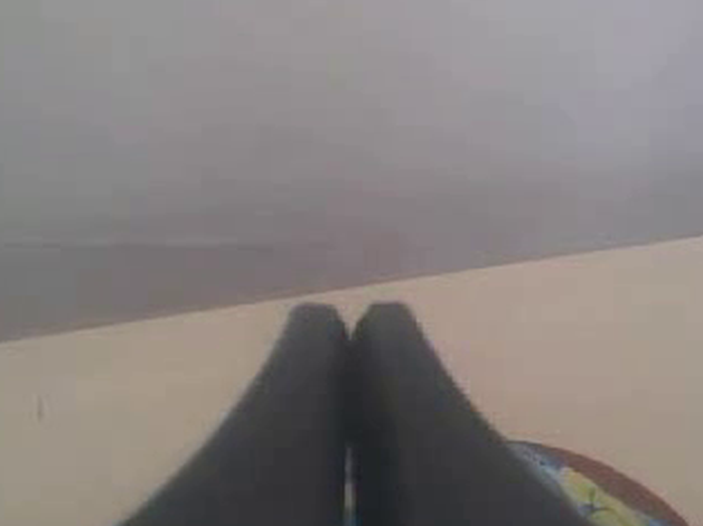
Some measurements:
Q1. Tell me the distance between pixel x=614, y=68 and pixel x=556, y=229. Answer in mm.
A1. 152

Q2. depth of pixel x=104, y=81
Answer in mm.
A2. 752

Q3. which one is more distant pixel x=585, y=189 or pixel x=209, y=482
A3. pixel x=585, y=189

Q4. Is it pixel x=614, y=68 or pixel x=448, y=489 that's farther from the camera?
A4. pixel x=614, y=68

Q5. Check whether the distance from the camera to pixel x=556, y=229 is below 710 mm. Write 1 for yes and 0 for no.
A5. 0

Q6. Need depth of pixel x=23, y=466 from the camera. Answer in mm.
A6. 610

